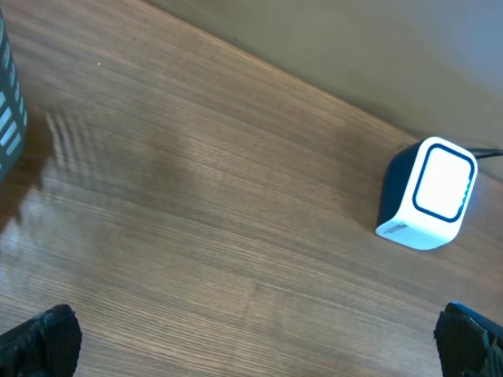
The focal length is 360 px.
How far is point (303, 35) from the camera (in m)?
0.441
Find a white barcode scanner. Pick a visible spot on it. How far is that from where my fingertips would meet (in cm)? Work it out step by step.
Where the fingertips would meet: pixel (257, 324), depth ≈ 9.5 cm
White barcode scanner: pixel (428, 184), depth ≈ 42.5 cm
Forward = object depth − fingertip depth = 42.5 − 9.5 = 33.0 cm
Right of the fingertips ≈ 20.0 cm
Down from the fingertips ≈ -4.9 cm
Straight-line distance = √(forward² + right² + down²) = √(33.0² + 20.0² + (-4.9)²) = 38.9 cm
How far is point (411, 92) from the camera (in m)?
0.473
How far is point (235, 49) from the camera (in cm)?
48.2
